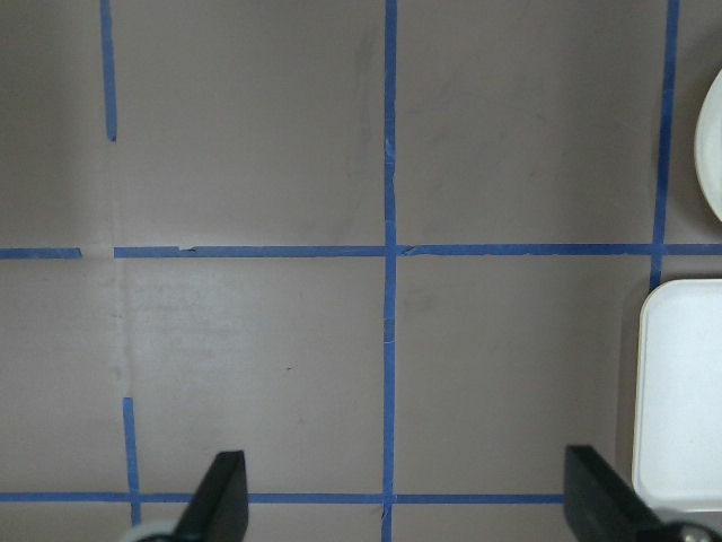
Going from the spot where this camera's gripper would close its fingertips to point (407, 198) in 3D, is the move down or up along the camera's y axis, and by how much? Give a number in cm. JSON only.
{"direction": "up", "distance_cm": 12.2}

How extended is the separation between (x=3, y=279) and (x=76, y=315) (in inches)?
2.89

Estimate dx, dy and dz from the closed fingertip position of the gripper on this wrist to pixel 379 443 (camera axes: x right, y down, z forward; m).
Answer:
(0.004, 0.106, 0.338)

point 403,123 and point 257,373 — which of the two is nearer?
point 403,123

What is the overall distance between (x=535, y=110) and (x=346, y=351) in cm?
27.0

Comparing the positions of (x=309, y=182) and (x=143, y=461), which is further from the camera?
(x=143, y=461)

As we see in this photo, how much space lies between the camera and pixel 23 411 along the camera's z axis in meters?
0.501

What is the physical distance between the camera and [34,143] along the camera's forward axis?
46.2 cm

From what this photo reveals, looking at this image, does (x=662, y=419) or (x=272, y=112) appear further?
(x=662, y=419)

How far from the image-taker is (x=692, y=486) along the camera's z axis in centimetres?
49.5

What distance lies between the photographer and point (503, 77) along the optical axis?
1.467 feet

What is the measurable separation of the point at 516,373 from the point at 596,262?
4.84 inches

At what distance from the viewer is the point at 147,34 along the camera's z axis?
44.7 cm

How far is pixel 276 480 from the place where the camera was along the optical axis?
19.91 inches

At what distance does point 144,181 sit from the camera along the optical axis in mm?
466

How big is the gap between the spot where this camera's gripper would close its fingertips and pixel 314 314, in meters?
0.327

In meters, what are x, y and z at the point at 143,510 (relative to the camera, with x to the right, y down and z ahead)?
(-0.215, 0.235, 0.513)

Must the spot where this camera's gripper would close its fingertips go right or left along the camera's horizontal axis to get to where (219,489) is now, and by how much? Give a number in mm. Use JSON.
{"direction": "left", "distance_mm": 46}

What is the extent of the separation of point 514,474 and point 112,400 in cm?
38.9

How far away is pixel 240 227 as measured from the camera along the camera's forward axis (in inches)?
18.52

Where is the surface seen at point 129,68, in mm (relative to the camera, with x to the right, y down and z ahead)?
(-202, -175, 452)

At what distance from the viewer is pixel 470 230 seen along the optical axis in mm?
467

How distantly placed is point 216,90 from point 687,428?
526mm

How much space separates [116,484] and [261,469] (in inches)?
5.64

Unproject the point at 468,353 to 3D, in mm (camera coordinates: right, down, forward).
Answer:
(97, 76, 484)
